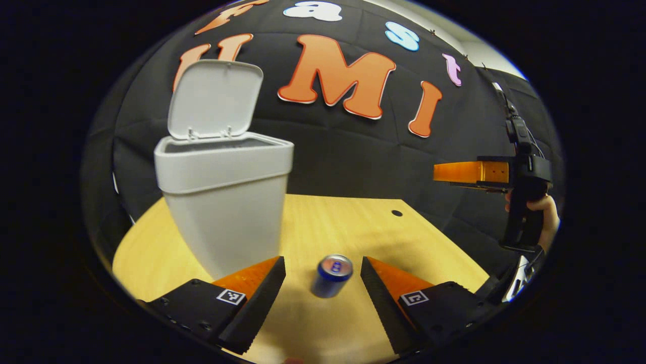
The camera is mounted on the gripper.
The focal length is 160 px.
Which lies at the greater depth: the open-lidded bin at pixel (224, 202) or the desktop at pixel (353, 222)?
the desktop

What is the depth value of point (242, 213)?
roughly 8.6 inches

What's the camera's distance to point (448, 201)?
roughly 28.4 inches

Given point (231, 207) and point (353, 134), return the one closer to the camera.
point (231, 207)

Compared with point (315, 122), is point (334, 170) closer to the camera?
no

